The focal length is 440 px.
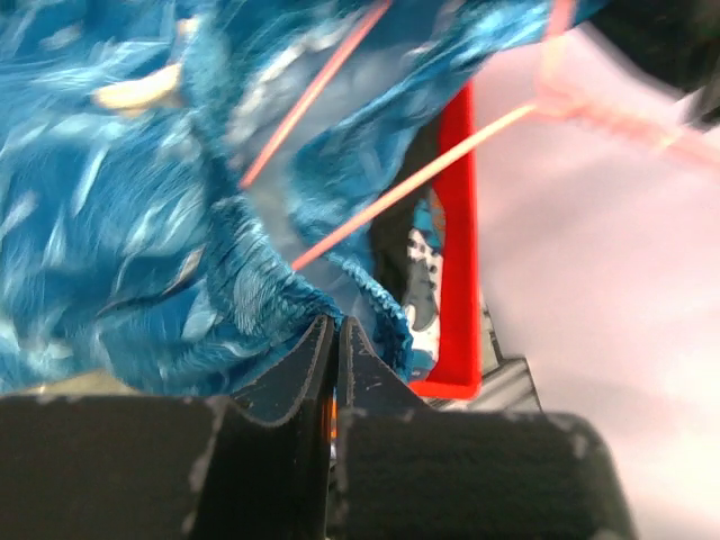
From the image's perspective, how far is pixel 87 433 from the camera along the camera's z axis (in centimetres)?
3.2

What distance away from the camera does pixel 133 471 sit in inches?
1.21

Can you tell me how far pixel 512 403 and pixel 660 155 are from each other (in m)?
0.346

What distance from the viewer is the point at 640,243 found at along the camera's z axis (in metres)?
0.485

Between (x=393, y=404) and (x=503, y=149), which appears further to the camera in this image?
(x=503, y=149)

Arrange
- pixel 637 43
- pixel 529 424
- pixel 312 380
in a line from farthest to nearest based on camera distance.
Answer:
pixel 637 43, pixel 312 380, pixel 529 424

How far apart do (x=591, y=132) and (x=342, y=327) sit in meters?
0.494

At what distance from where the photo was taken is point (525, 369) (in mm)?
623

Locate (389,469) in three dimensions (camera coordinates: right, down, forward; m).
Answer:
(0.002, 0.014, 0.031)

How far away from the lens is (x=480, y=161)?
617mm

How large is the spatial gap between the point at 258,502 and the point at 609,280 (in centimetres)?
55.9

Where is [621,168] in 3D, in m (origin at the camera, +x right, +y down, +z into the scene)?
(0.293, -0.117, 0.486)

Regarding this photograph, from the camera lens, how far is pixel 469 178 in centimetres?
51.8

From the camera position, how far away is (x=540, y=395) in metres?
0.621

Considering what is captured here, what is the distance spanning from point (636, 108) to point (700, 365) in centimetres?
28.2

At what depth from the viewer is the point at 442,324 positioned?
49.4 cm

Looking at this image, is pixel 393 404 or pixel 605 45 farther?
pixel 605 45

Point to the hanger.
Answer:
(394, 199)
